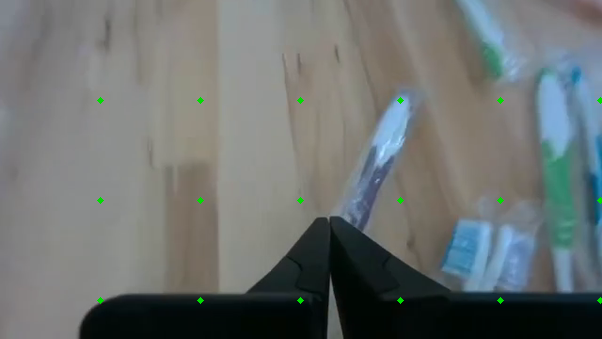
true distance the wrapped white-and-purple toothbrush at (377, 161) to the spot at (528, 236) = 8cm
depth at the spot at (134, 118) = 19cm
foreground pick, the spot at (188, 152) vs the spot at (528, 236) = the spot at (528, 236)
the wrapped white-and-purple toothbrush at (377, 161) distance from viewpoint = 17cm
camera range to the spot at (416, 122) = 18cm
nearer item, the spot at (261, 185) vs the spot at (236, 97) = the spot at (261, 185)
